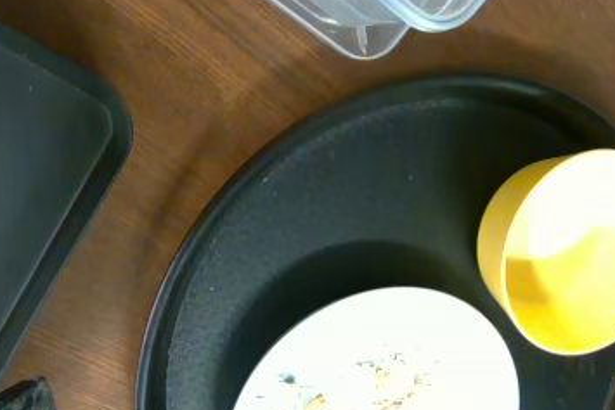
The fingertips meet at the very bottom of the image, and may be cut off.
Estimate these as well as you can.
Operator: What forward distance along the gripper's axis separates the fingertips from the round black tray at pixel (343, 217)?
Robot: In the gripper's forward direction, the gap from the tips to the round black tray at pixel (343, 217) measures 0.213 m.
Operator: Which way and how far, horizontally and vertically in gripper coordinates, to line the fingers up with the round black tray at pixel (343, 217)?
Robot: The alignment correction needed for the round black tray at pixel (343, 217) in the tool frame is 0.005 m to the right and 0.073 m down.
